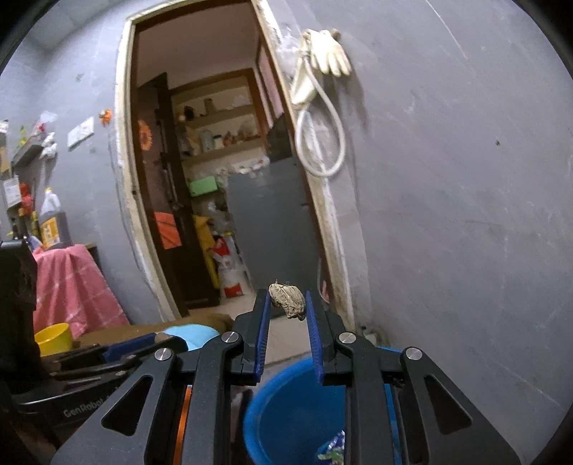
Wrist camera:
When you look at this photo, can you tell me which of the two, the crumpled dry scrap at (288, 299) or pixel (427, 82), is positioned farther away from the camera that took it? Pixel (427, 82).
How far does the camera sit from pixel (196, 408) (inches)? About 1.7 inches.
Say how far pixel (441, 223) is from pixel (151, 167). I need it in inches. About 66.3 inches.
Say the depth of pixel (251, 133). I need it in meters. About 1.960 meters.
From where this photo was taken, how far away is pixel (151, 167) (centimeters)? About 133.5 centimeters.
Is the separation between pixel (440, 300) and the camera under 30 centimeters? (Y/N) N.
